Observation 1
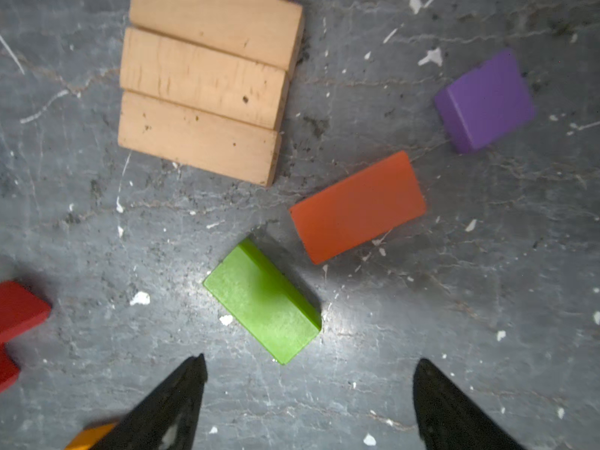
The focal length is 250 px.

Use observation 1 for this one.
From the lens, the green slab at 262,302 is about 5 inches away.
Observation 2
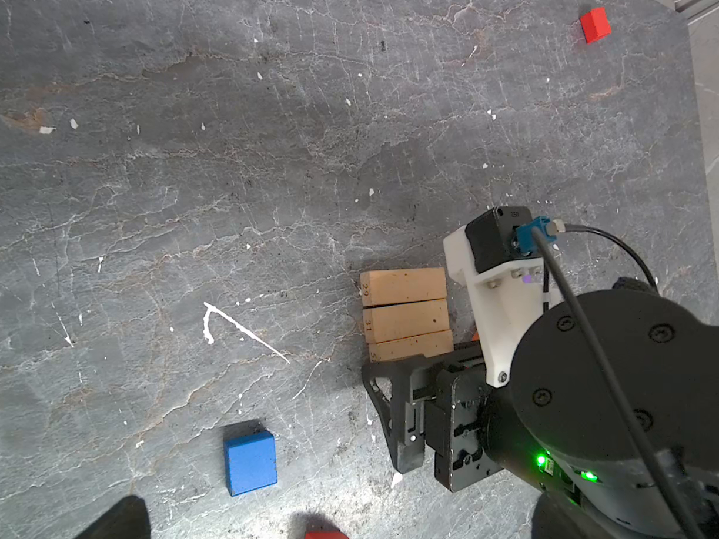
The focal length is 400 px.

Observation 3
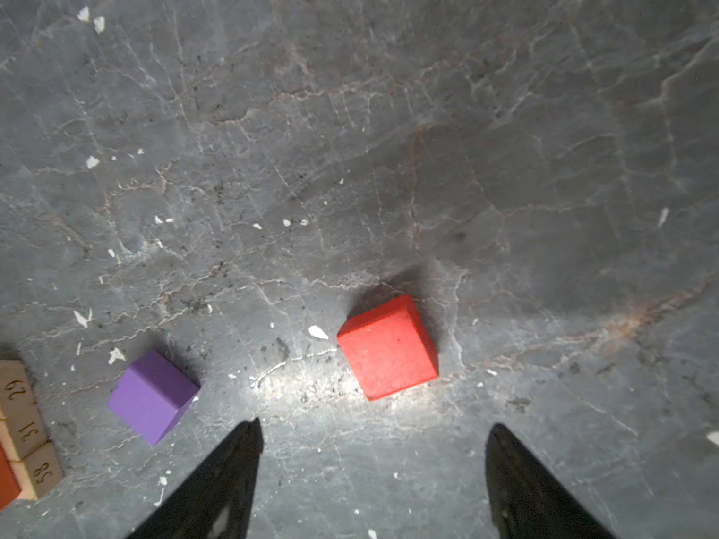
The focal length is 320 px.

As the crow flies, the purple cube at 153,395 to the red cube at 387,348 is 4 inches.
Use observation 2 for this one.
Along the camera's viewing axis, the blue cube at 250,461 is 10 inches out.
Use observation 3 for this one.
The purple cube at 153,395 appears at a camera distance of 6 inches.
